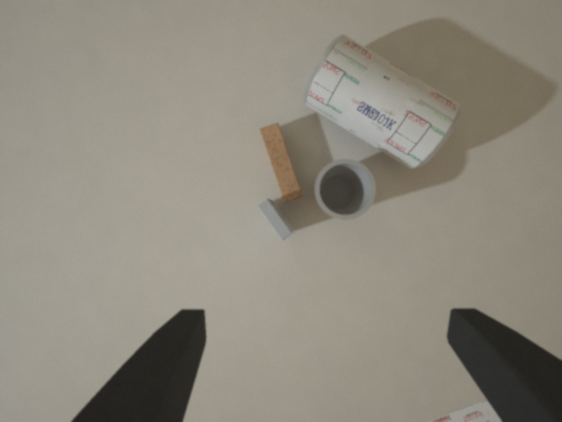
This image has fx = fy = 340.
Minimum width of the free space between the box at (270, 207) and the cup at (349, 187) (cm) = 3 centimetres
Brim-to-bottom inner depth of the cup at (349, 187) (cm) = 5 centimetres
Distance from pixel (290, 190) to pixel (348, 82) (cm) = 11 centimetres
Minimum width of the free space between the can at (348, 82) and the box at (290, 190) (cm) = 3 centimetres
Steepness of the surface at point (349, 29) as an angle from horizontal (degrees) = 0 degrees
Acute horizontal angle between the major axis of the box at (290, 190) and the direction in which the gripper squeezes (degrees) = 71 degrees
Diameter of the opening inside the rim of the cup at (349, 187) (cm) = 4 centimetres
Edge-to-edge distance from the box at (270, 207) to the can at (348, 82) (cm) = 9 centimetres
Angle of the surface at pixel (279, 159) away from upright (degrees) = 90 degrees
